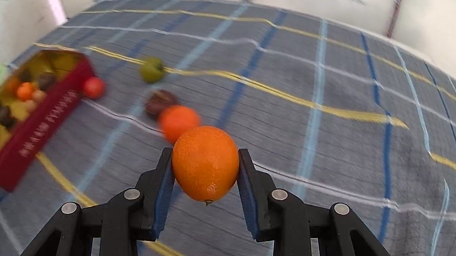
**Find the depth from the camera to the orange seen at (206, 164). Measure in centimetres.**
9.6

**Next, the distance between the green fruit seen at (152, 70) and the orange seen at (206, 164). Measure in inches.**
8.5

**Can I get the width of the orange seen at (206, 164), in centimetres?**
3.4

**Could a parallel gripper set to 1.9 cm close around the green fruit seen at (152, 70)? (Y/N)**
N.

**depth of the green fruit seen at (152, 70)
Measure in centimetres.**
28.8

